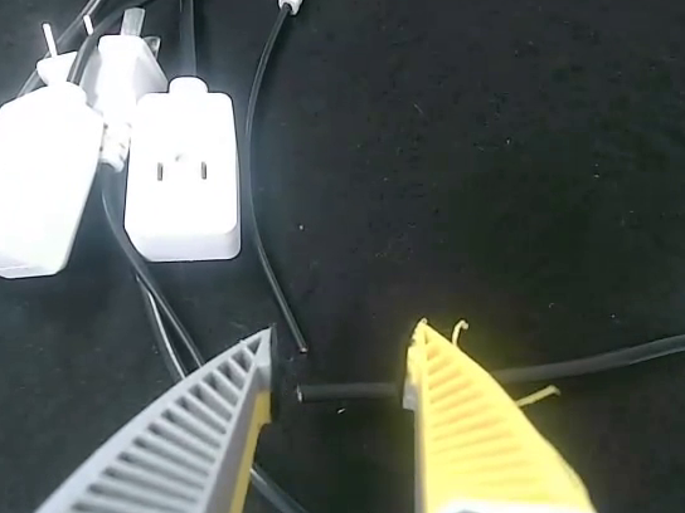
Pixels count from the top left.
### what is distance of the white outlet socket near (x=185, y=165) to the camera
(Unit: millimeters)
Approximately 164mm

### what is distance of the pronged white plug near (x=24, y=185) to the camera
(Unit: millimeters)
Approximately 153mm

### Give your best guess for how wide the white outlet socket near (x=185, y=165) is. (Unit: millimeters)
Approximately 31mm

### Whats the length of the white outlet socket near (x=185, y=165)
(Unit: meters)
Approximately 0.058m

